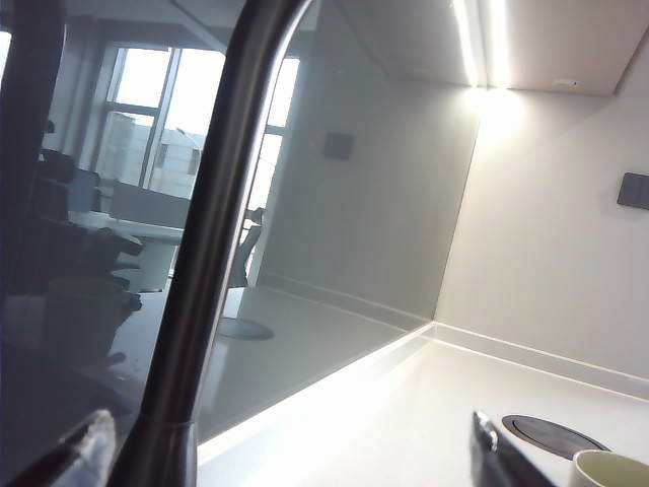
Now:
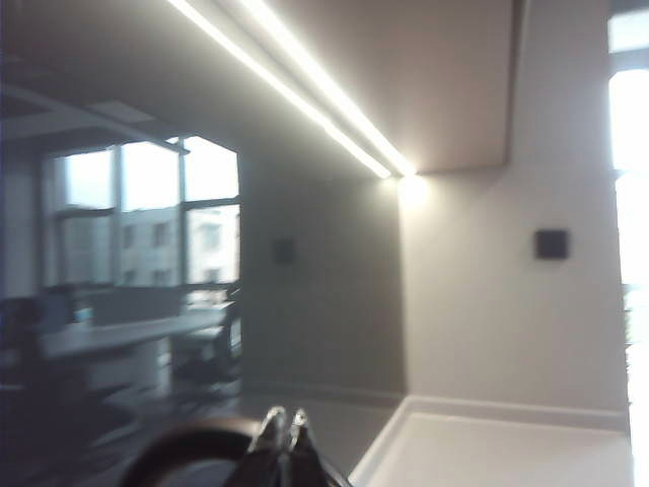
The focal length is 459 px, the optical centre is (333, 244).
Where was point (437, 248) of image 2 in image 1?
[510, 174]
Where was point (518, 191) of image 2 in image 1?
[618, 128]
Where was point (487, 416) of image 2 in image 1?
[517, 360]
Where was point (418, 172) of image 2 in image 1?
[510, 87]
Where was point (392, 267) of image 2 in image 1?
[459, 178]
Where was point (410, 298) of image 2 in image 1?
[465, 222]
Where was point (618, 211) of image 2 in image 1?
out of view
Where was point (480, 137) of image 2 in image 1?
[610, 33]
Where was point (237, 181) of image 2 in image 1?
out of view
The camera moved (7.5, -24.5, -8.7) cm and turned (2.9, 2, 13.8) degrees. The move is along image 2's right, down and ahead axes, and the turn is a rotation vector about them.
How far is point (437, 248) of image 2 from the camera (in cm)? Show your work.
Same point in image 1: (510, 174)
Lens distortion: small
Corrected for the turn = (510, 174) rotated by (-2.9, -2, -13.8) degrees = (472, 161)
Disparity in y = 161 - 248 = -87 px
Pixels from centre = 161 - 244 = -83 px
Depth = (focal length * move down - pixels from centre * move ahead) / disparity = (459 * (-24.5) - (-83) * (-8.7)) / (-87) = (-11245.5 - 722.1) / (-87) = -11967.6 / (-87) = 137.6 cm
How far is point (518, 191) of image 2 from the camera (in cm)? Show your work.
Same point in image 1: (618, 128)
Lens distortion: small
Corrected for the turn = (618, 128) rotated by (-2.9, -2, -13.8) degrees = (561, 94)
Disparity in y = 94 - 191 = -97 px
Pixels from centre = 94 - 244 = -150 px
Depth = (focal length * move down - pixels from centre * move ahead) / disparity = (459 * (-24.5) - (-150) * (-8.7)) / (-97) = (-11245.5 - 1305) / (-97) = -12550.5 / (-97) = 129.4 cm
